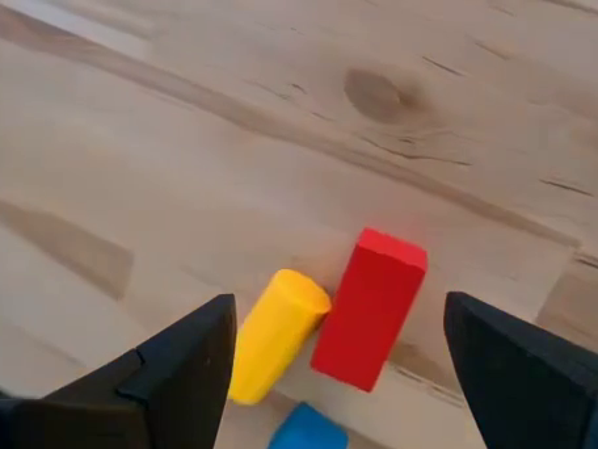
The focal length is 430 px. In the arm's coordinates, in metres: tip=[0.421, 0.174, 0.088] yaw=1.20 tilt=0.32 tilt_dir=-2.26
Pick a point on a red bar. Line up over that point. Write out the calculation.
Red bar: at (369, 309)
Spot straight below the gripper: (380, 244)
Gap right in the picture ≈ -0.003 m
Gap up in the picture ≈ -0.026 m
Picture right, in the arm's axes = (cos(yaw), sin(yaw)) = (cos(1.20), sin(1.20)) = (0.362, 0.932)
Picture up, in the arm's axes = (-sin(yaw), cos(yaw)) = (-0.932, 0.362)
Move = gap right × picture right + gap up × picture up = -0.003 × (0.362, 0.932) + (-0.026) × (-0.932, 0.362) = (0.023, -0.012) m
New position = tip + move = (0.421, 0.174) + (0.023, -0.012) = (0.444, 0.162) m
Length of the move = √(0.023² + (-0.012)²) = 0.026 m
Already lined up (within 0.02 m)? 0.026 ≥ 0.02, so no
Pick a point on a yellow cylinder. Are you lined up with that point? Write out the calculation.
Yellow cylinder: at (274, 334)
Spot straight below the gripper: (380, 244)
Gap right in the picture ≈ -0.043 m
Gap up in the picture ≈ -0.042 m
Picture right, in the arm's axes = (cos(yaw), sin(yaw)) = (cos(1.20), sin(1.20)) = (0.362, 0.932)
Picture up, in the arm's axes = (-sin(yaw), cos(yaw)) = (-0.932, 0.362)
Move = gap right × picture right + gap up × picture up = -0.043 × (0.362, 0.932) + (-0.042) × (-0.932, 0.362) = (0.024, -0.055) m
New position = tip + move = (0.421, 0.174) + (0.024, -0.055) = (0.445, 0.119) m
Length of the move = √(0.024² + (-0.055)²) = 0.060 m
Lined up (within 0.02 m)? 0.060 ≥ 0.02, so no
